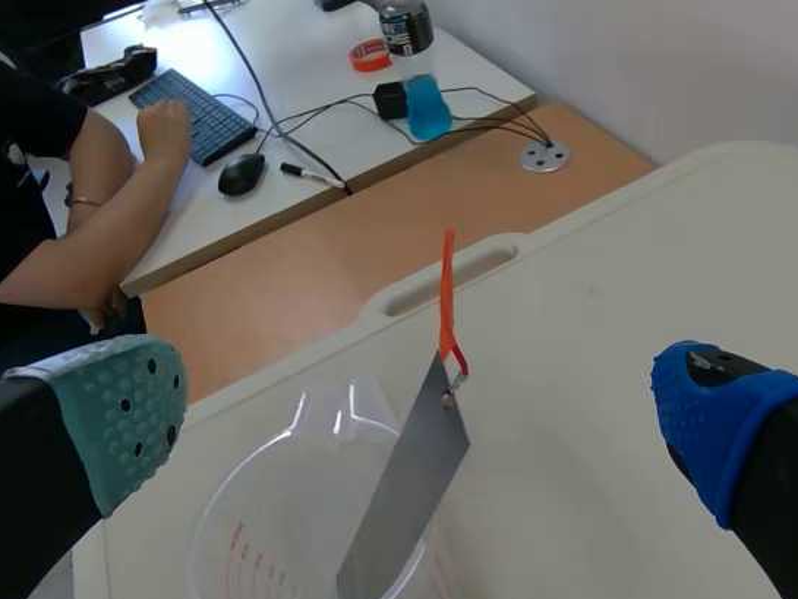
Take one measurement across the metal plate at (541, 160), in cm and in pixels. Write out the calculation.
True span ≈ 7.2 cm
Edge pixels: (520, 156), (570, 156)
Span in pixels = 570 − 520 = 50 px
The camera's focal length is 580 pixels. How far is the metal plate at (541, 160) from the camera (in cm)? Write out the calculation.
Depth = focal length × true span / span in pixels = 580 × 7.2 / 50 = 83.5 cm
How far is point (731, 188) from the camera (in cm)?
39.9
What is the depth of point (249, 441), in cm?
33.9
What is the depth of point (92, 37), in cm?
146.0
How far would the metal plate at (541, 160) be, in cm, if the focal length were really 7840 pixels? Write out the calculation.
Depth = focal length × true span / span in pixels = 7840 × 7.2 / 50 = 1129.0 cm
